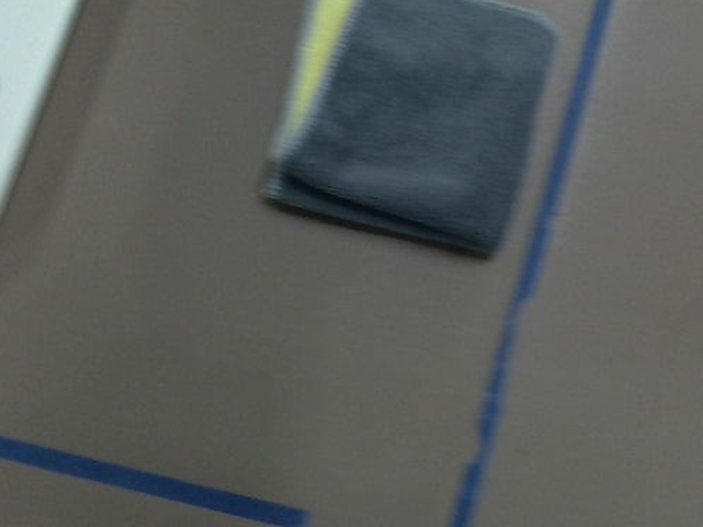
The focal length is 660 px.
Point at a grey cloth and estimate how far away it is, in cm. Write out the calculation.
Position in the image: (419, 114)
Edges: (289, 78), (532, 138)
Size in pixels = √((532 - 289)² + (138 - 78)²) = 250 px
Real size ≈ 12.7 cm
Distance = focal length × real size / size in pixels = 660 × 12.7 / 250 = 33.5 cm
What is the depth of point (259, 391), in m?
0.32
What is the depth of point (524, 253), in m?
0.34
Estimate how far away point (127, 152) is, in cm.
32.3
